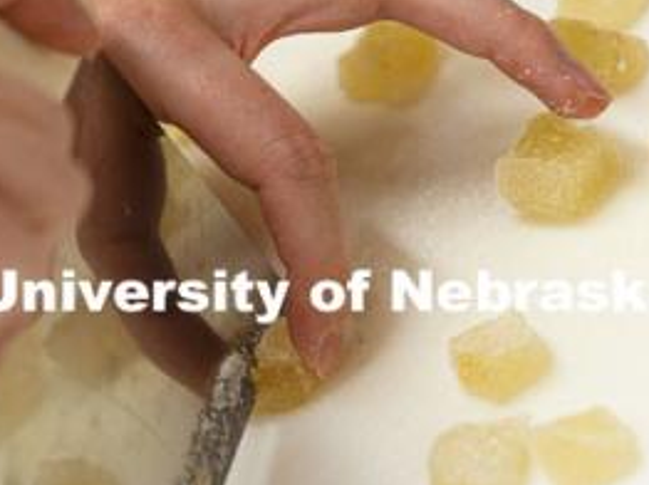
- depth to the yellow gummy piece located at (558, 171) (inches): 23.4
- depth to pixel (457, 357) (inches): 22.7
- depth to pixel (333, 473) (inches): 22.7
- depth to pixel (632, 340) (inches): 22.6
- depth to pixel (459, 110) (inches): 24.5
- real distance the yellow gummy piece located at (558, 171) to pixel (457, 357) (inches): 1.6
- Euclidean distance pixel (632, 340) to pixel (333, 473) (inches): 2.2
